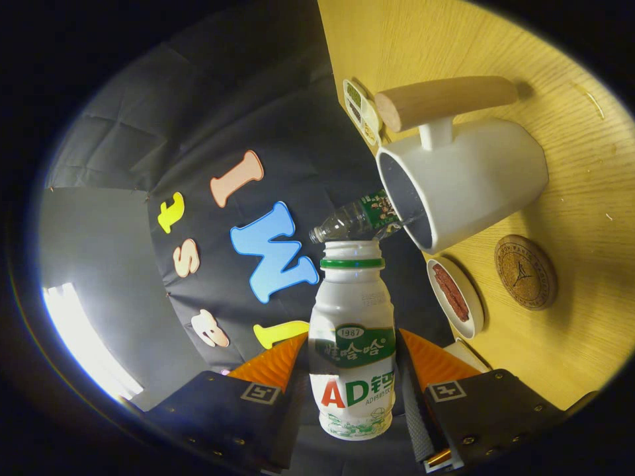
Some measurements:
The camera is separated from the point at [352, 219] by 35.3 centimeters.
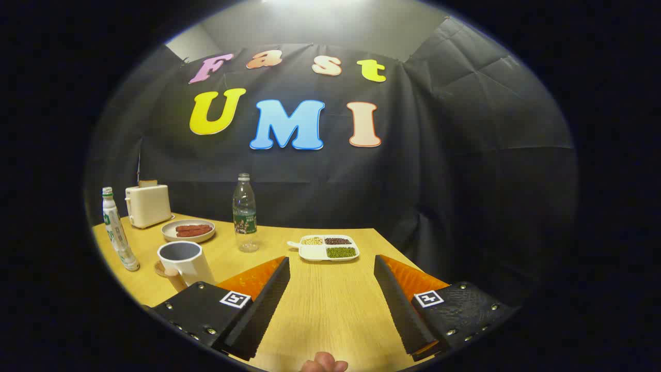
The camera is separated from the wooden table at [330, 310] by 20.0 centimeters.
